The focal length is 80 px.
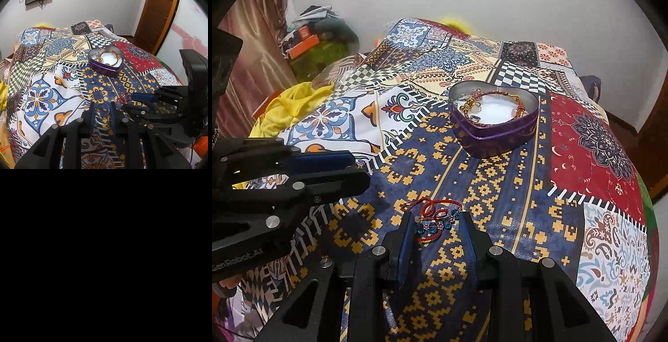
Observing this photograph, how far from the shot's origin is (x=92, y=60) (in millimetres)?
201

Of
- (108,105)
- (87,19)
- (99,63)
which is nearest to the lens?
(108,105)

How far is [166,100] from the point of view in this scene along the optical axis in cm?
12.5

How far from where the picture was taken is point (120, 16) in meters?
1.304

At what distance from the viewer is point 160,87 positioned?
0.149 meters

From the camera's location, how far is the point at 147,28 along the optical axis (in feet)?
4.500

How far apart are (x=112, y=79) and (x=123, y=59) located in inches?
2.43

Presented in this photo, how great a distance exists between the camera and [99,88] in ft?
0.605

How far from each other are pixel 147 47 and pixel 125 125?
2.006 metres

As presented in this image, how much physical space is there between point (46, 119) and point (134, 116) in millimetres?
144

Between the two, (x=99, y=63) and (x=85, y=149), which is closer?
(x=85, y=149)

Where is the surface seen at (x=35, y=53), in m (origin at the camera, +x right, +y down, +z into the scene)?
(-0.348, -0.154, 0.294)

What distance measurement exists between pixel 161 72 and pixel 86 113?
0.857ft

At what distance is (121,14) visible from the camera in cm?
127.4

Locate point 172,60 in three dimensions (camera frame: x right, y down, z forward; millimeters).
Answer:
(914, -307, 800)

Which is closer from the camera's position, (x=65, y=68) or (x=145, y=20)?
(x=65, y=68)

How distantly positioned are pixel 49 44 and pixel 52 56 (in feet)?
0.367

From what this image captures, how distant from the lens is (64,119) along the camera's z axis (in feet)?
0.342

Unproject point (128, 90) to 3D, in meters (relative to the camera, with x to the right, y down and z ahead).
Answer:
(0.056, 0.014, 0.188)

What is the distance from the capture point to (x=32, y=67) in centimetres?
17.9

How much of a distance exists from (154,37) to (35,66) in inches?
75.86

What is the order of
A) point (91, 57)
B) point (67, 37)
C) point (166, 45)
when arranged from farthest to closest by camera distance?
point (166, 45) → point (67, 37) → point (91, 57)

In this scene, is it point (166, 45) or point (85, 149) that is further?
point (166, 45)
